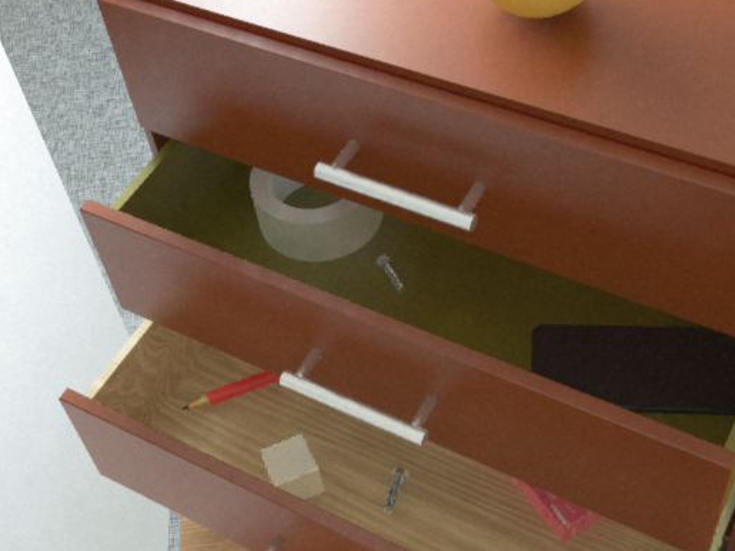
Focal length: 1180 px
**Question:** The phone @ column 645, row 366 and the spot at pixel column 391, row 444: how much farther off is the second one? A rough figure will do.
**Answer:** 14 cm

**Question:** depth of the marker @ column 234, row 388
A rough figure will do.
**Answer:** 105 cm

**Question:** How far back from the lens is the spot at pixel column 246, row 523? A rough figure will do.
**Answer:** 92 cm

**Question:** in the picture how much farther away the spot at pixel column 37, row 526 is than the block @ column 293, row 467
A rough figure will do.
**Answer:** 25 cm

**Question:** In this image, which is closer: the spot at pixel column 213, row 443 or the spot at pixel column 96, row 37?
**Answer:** The spot at pixel column 213, row 443

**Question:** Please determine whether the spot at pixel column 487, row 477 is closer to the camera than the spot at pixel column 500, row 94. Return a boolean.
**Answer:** False

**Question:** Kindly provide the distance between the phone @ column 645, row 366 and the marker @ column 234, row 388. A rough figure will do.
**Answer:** 37 cm

